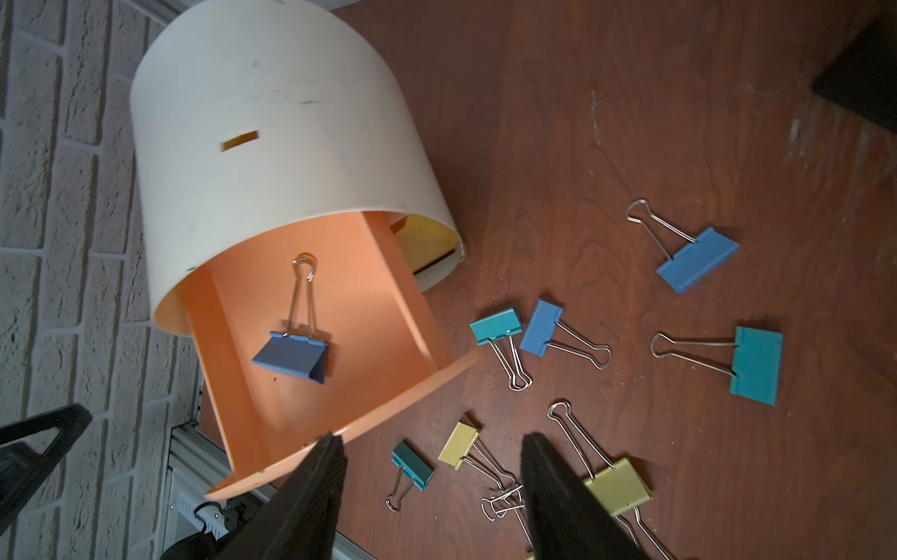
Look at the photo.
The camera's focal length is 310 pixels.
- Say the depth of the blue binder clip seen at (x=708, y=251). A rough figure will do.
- about 259 millimeters
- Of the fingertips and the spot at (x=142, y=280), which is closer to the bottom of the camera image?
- the fingertips
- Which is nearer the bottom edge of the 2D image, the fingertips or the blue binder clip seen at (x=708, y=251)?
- the fingertips
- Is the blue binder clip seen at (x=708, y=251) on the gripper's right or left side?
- right
